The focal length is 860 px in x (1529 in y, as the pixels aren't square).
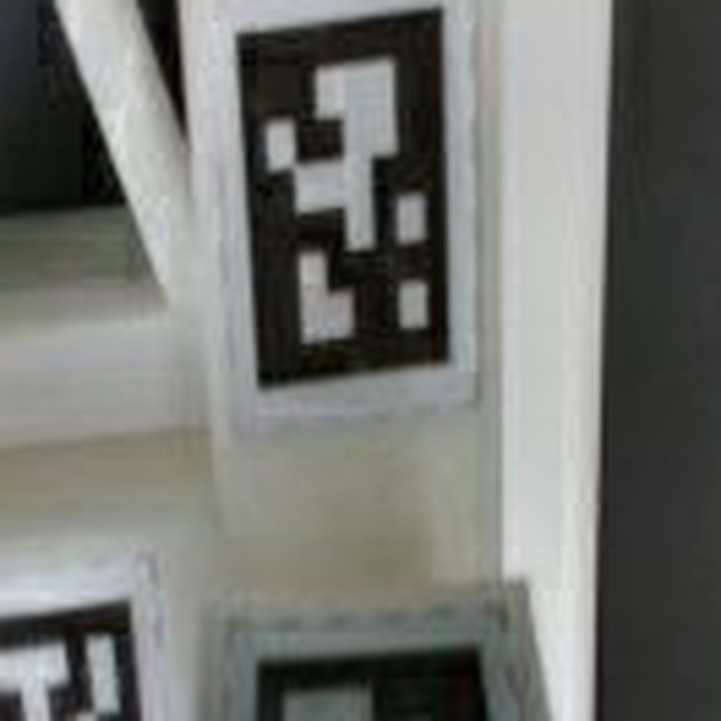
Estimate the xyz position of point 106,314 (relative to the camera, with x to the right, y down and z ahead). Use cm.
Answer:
(-3.3, -0.3, 11.2)

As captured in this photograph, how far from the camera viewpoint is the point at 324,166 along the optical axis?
3.81 inches

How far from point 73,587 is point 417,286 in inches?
1.86

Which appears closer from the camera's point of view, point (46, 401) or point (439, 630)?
point (439, 630)

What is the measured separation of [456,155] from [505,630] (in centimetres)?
3.0

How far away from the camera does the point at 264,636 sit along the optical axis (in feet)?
0.30

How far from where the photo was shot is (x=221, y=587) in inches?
4.19

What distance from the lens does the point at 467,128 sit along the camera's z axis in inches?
3.82

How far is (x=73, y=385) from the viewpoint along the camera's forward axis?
0.11m

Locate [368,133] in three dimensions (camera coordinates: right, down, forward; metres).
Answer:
(0.001, -0.014, 0.096)

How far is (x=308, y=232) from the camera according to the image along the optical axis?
98mm

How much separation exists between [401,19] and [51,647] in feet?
0.20

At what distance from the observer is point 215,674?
0.291ft

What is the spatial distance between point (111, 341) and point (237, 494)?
0.02m

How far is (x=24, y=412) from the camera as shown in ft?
0.37

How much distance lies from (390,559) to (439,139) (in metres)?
0.03

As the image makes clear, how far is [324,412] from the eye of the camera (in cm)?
10.2

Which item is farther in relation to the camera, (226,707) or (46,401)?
(46,401)

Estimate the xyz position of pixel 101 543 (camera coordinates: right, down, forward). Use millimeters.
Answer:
(-32, 13, 105)

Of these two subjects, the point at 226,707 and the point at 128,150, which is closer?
the point at 226,707

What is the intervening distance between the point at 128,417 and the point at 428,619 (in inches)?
1.78
